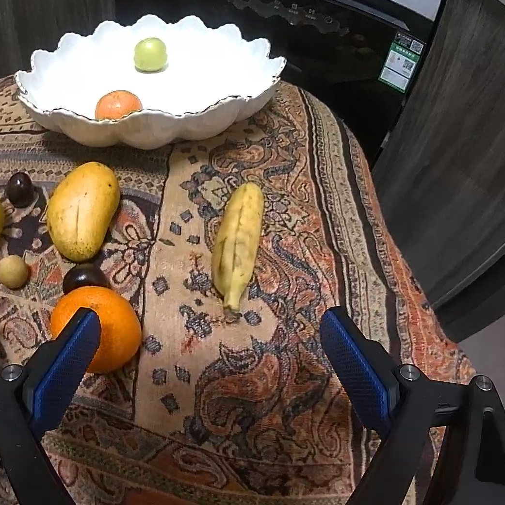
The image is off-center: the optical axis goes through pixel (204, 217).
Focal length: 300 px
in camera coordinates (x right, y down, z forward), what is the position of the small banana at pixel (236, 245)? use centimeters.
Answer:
[1.6, 1.1, 17.6]
